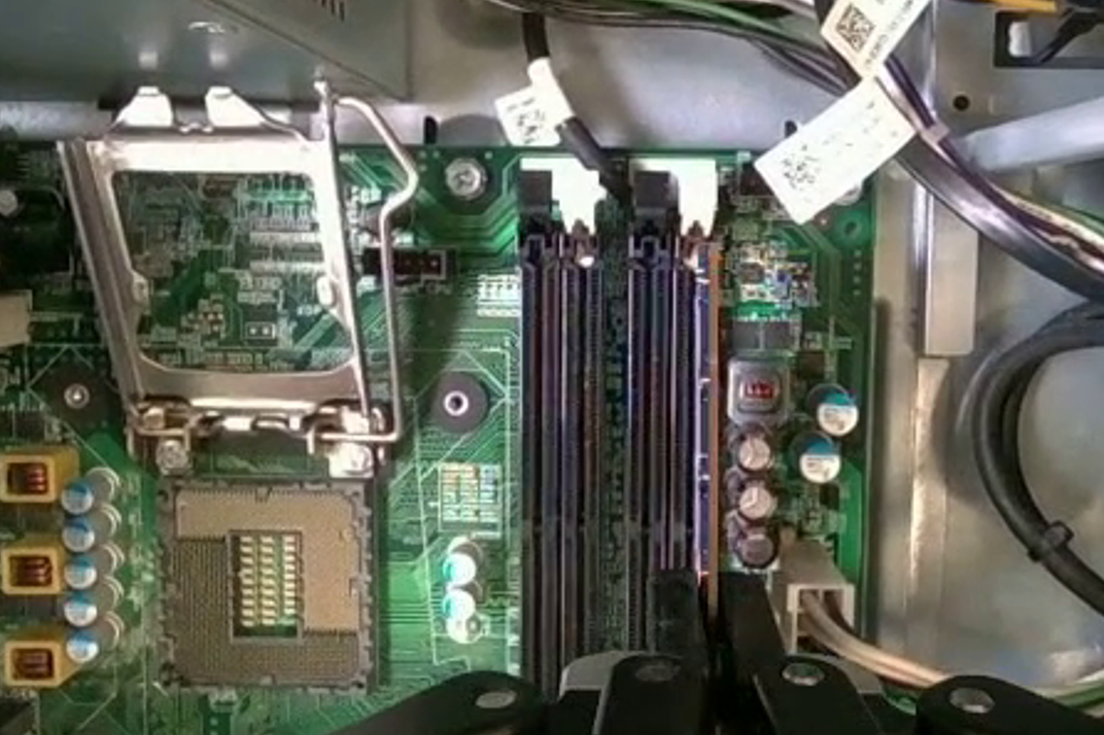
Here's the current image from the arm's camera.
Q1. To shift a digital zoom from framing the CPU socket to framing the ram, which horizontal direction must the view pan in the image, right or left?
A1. right

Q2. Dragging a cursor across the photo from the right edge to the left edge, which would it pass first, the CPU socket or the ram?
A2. the ram

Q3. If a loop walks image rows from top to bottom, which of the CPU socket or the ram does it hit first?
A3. the ram

